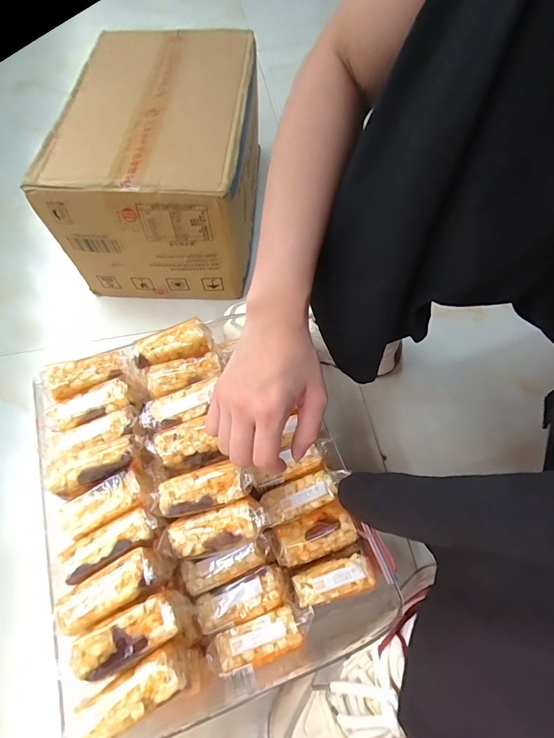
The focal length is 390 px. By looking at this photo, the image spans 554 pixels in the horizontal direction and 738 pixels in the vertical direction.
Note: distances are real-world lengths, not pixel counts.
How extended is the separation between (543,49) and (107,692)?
47.5 centimetres

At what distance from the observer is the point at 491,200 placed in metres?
0.223

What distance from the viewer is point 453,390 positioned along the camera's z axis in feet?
1.841

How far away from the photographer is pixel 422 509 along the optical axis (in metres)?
0.260

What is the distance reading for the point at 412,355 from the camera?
0.558 metres

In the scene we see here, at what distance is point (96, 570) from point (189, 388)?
0.572 feet

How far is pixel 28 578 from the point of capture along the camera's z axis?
46.5 cm

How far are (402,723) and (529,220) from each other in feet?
1.207

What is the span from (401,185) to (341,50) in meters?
0.120

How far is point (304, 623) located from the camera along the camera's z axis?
13.58 inches

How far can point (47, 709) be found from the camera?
375mm

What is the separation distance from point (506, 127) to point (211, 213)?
0.345 meters

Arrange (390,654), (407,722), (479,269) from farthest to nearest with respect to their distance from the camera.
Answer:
(390,654)
(407,722)
(479,269)

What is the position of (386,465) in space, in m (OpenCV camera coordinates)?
(0.148, 0.130, 0.521)

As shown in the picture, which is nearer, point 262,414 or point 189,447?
point 262,414

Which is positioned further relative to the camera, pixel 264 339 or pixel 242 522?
pixel 242 522

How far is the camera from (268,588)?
0.354m

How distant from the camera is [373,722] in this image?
0.308m

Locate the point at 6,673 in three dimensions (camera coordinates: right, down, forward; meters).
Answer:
(-0.289, 0.325, 0.411)

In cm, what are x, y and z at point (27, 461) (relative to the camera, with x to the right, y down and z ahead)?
(-34.0, 12.6, 52.6)

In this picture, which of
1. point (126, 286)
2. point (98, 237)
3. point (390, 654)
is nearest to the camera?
point (390, 654)

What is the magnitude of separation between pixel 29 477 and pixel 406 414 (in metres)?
0.522
